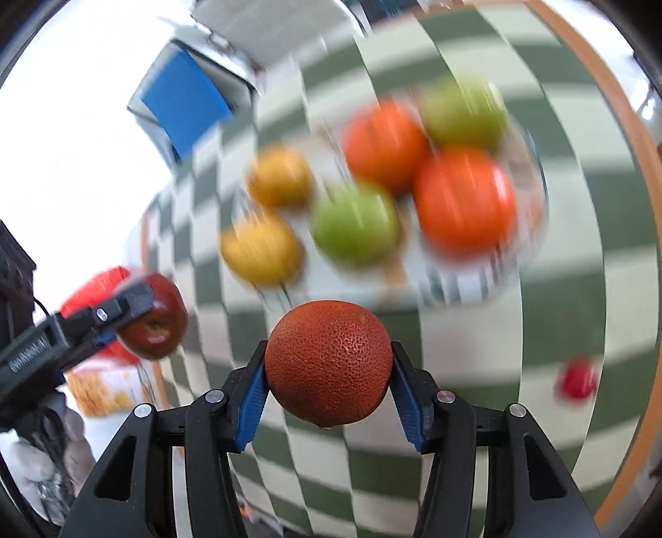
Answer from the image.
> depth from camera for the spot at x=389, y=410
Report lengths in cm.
Around 19.9 cm.
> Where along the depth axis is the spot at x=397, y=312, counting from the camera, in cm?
That's 19.6 cm.
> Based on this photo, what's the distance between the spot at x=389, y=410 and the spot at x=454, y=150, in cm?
Roughly 20.7 cm in a straight line.
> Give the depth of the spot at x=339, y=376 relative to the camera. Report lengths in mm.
Depth: 86 mm.
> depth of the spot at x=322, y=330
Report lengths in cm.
That's 9.2 cm.
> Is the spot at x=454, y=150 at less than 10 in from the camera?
Yep.
